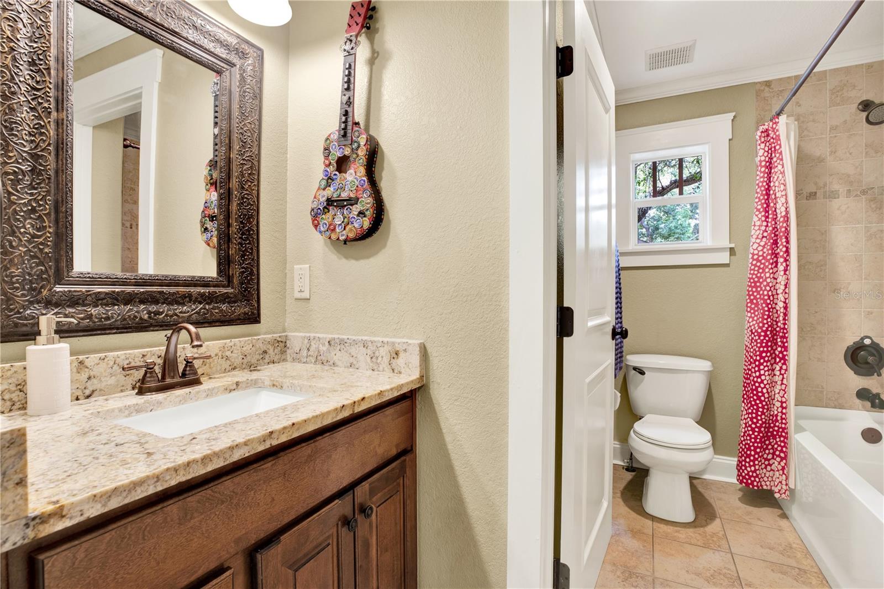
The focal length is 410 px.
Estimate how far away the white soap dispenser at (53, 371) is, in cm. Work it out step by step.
Edge pixels: (51, 315), (46, 415)
True size: about 20.8 cm
Apparent size = sqrt((51 - 46)^2 + (415 - 315)^2) = 100 px
Depth = focal length * true size / apparent size = 410 * 20.8 / 100 = 85.3 cm
